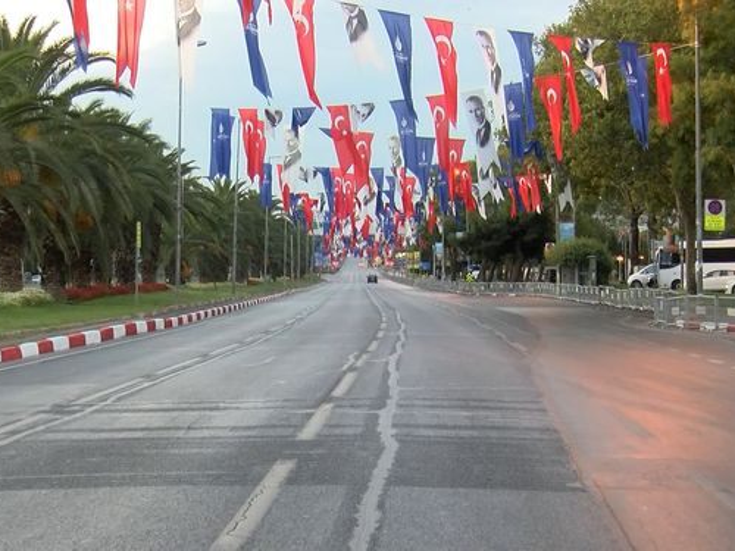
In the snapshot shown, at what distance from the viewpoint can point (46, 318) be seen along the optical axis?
90.9 feet

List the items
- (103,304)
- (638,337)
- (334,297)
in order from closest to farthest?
(638,337), (103,304), (334,297)

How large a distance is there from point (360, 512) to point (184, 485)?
1500 millimetres

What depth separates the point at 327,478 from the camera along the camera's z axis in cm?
697

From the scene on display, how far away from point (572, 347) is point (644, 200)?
2859 centimetres

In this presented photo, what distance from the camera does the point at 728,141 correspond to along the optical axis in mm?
29377

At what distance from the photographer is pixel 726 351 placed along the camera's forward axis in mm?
19926

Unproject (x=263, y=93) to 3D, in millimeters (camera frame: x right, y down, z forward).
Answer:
(-2549, -4481, 22235)

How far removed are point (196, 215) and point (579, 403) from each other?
45151 millimetres

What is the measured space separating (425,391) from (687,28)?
71.5ft

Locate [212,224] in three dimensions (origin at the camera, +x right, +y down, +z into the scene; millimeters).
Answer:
(-10011, -3320, 58277)

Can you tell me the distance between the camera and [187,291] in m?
59.3

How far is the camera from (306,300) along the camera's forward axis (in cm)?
6060

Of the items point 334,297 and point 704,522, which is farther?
point 334,297

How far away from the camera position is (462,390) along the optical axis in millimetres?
12455

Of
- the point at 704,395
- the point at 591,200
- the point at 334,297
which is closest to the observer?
the point at 704,395

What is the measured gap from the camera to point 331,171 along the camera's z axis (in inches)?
2402

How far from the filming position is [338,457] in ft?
25.5

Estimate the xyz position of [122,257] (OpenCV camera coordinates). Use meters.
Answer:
(-14.47, -1.04, 53.25)

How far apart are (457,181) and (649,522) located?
49.1 metres

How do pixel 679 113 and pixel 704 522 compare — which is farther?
pixel 679 113

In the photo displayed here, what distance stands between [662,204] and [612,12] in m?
14.9
